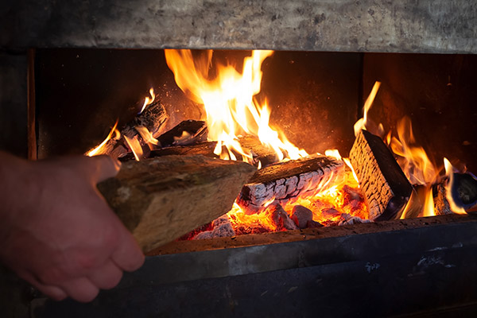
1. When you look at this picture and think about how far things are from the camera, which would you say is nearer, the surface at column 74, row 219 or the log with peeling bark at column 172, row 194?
Closer: the surface at column 74, row 219
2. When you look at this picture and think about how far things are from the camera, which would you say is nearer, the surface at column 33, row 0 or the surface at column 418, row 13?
Closer: the surface at column 33, row 0
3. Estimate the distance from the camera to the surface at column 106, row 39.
Somewhere near 0.903 m.
